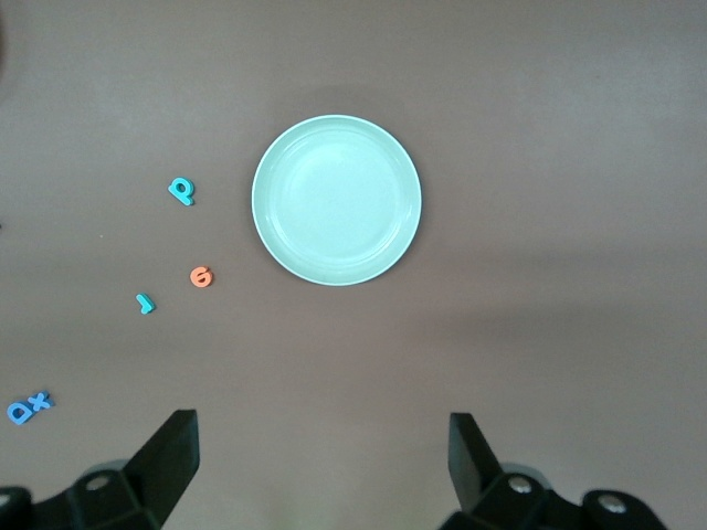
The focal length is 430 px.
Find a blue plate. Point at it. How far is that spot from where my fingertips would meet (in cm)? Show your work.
Where the fingertips would meet: at (328, 422), depth ≈ 16.4 cm
Blue plate: at (337, 198), depth ≈ 51.9 cm
Ahead = object depth − fingertip depth = 51.9 − 16.4 = 35.5 cm
Right of the fingertips ≈ -1.2 cm
Down from the fingertips ≈ -14.3 cm
Straight-line distance = √(ahead² + right² + down²) = √(35.5² + (-1.2)² + (-14.3)²) = 38.3 cm
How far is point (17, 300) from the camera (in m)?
0.558
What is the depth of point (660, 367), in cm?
56.6
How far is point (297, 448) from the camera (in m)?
0.603
